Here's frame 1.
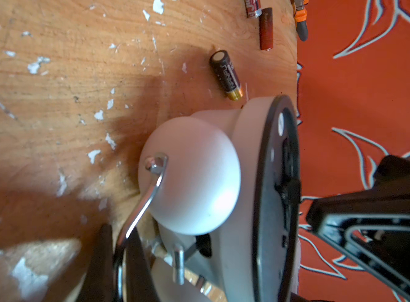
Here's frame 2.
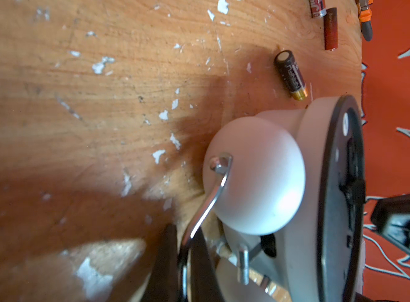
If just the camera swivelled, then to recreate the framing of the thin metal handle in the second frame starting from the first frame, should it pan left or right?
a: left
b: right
a

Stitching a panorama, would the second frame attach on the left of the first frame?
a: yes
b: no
a

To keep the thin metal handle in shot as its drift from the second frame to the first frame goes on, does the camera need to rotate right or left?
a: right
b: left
b

